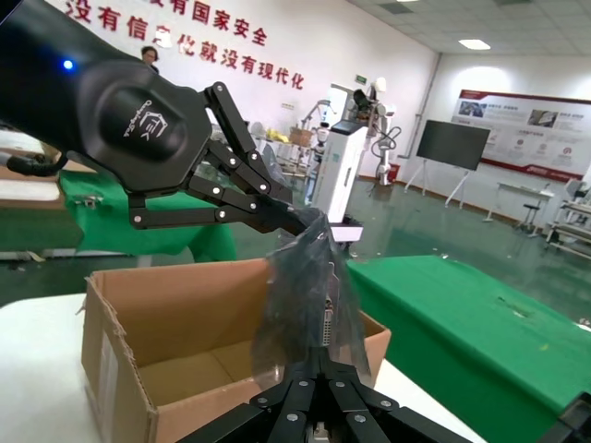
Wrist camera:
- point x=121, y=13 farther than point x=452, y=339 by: 3.96 metres.
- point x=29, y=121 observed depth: 0.20 metres.
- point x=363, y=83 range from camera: 6.97 metres.
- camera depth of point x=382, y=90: 3.24 metres.
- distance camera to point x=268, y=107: 6.19 metres.
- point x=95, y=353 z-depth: 0.41 metres.
